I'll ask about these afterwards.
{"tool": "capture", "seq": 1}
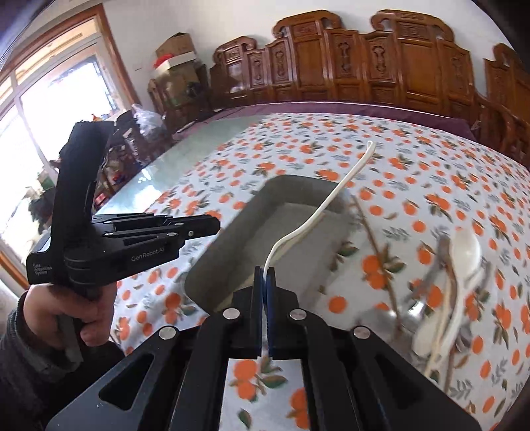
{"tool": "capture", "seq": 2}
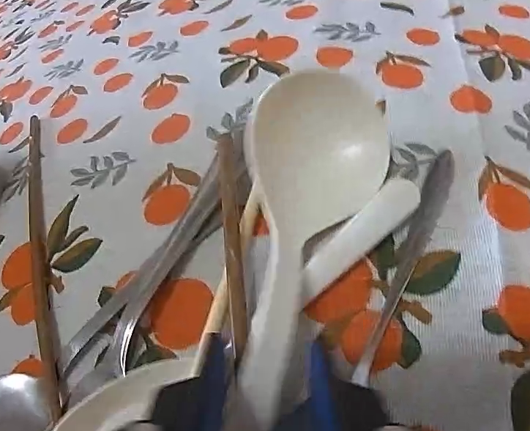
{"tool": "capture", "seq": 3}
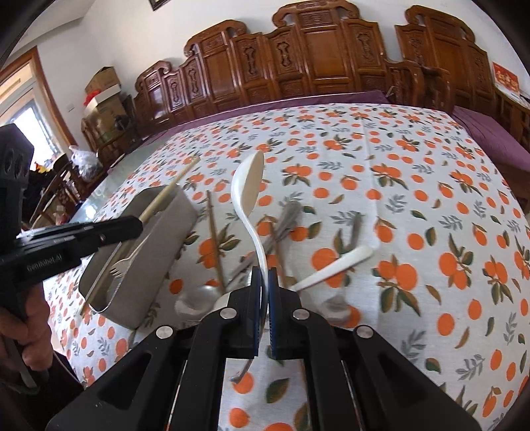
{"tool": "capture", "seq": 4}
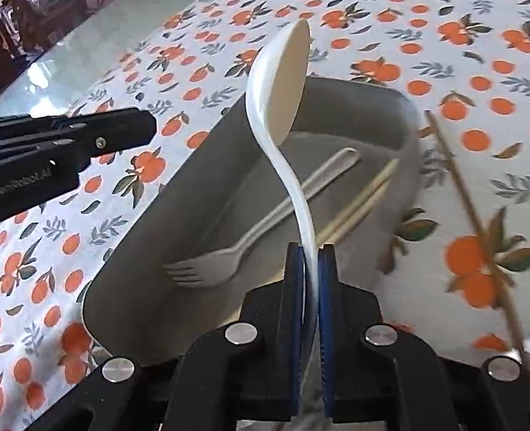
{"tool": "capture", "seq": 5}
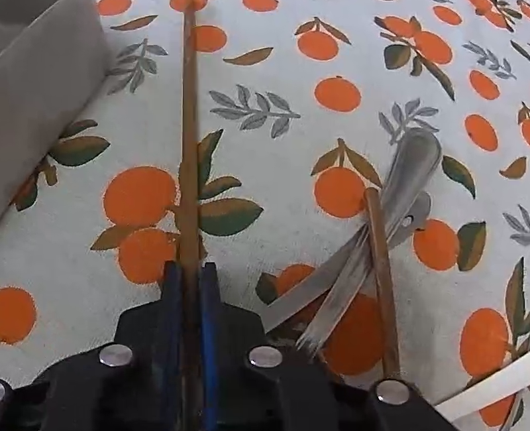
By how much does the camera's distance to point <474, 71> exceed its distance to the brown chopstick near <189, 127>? 4.1 cm
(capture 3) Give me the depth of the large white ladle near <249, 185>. 14.3 cm
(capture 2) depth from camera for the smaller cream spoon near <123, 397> 12.8 cm
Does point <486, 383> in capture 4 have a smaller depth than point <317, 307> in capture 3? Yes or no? yes
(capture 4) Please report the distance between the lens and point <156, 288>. 24.3 cm
